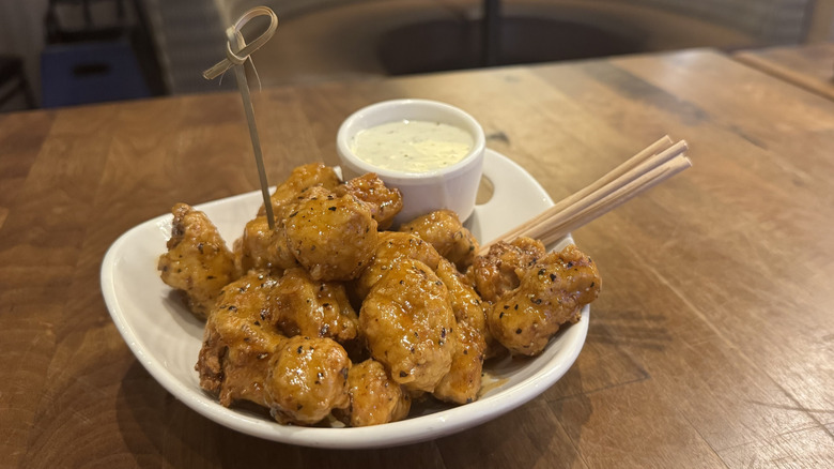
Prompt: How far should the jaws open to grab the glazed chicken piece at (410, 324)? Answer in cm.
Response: around 3.8 centimetres

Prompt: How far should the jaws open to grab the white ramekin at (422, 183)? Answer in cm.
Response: around 7.1 centimetres

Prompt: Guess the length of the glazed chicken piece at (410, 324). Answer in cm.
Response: around 5.4 centimetres

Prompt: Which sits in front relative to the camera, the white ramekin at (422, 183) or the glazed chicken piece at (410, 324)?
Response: the glazed chicken piece

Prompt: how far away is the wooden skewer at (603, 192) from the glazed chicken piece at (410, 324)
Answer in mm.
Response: around 127 millimetres

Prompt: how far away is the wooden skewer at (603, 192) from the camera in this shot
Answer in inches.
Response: around 15.5 inches

